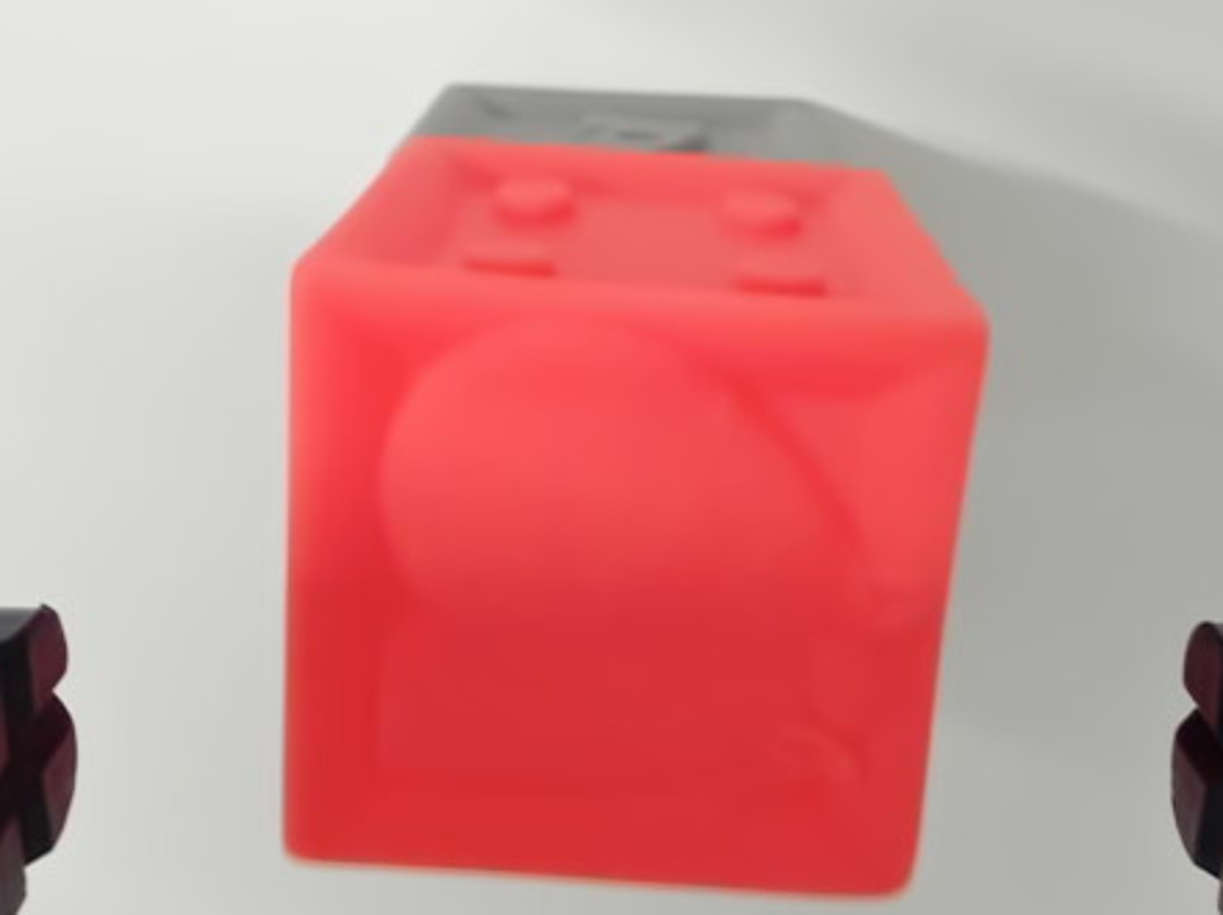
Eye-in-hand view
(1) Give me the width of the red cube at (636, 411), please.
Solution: Approx. 5.2 cm.
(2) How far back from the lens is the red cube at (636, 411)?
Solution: Approx. 10.8 cm.
